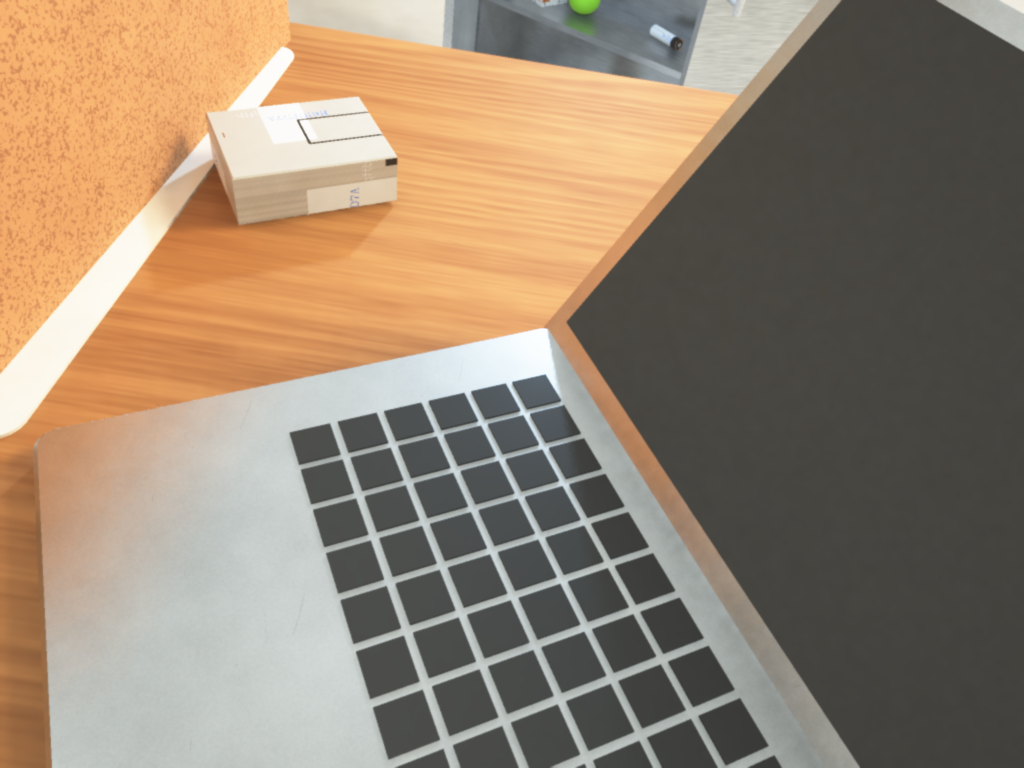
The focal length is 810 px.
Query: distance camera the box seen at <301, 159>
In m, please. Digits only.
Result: 0.415
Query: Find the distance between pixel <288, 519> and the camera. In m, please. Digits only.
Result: 0.288
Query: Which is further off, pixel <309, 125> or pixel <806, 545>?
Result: pixel <309, 125>
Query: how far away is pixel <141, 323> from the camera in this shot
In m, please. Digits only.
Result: 0.363
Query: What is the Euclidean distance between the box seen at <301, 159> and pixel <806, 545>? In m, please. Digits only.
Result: 0.305
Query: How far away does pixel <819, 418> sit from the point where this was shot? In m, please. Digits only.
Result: 0.272
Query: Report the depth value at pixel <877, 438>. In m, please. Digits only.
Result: 0.257
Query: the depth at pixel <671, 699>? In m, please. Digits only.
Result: 0.258
